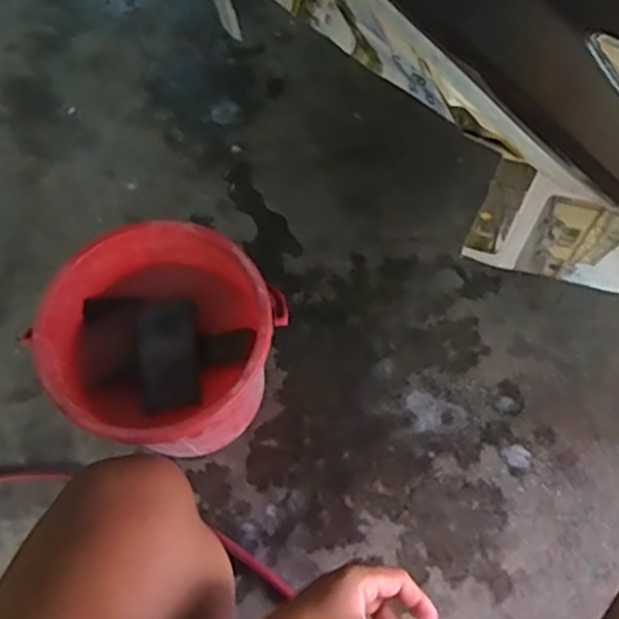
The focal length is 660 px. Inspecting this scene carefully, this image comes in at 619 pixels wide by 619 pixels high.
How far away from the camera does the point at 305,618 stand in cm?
45.6

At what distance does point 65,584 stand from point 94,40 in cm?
100.5

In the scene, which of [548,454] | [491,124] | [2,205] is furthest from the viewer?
[2,205]

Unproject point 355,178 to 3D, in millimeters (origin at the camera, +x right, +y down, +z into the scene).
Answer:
(72, -204, 1029)

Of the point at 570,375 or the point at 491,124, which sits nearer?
the point at 491,124

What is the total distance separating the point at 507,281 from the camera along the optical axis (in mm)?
952

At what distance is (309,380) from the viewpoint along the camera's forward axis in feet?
2.985

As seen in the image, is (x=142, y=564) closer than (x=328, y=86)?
Yes

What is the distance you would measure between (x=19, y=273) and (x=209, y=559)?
635mm

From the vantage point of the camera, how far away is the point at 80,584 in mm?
490

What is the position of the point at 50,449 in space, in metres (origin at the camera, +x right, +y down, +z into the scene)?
(-0.347, 0.188, 0.887)

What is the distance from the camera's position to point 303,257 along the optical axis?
986mm

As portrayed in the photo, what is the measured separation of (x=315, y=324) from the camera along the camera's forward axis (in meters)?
0.939

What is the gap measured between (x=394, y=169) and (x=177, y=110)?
387mm

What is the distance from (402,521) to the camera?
82.6 centimetres

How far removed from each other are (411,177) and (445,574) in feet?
1.839

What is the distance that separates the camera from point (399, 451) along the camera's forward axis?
86.2 cm

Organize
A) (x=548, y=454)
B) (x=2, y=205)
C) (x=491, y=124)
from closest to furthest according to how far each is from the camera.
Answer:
(x=491, y=124), (x=548, y=454), (x=2, y=205)

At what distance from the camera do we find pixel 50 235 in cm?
102.4

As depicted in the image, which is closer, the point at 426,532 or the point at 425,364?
the point at 426,532

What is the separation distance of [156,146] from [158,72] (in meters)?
0.156

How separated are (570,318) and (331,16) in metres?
0.593

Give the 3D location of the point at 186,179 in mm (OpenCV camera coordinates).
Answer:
(-199, -211, 1072)
